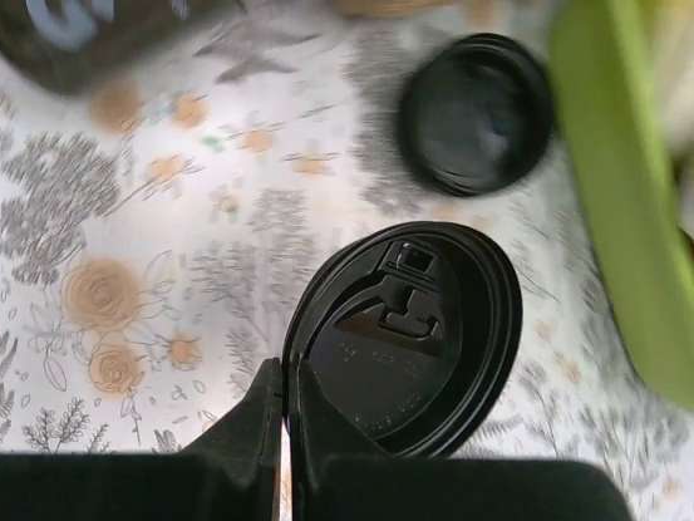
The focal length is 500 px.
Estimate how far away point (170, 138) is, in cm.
28.2
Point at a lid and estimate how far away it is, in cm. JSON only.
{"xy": [475, 112], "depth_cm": 29.8}
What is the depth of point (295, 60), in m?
0.30
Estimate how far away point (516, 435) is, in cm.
34.2
